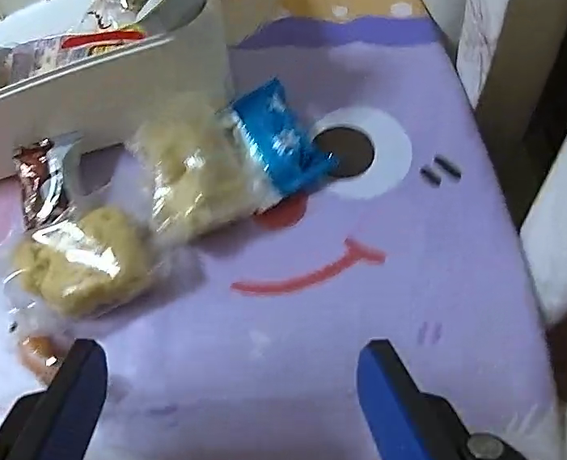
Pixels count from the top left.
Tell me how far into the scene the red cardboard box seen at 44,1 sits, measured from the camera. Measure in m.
Not in the image
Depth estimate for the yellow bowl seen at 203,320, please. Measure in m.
Not in view
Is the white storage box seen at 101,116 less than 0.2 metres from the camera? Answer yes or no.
No
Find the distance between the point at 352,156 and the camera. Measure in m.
0.303 metres
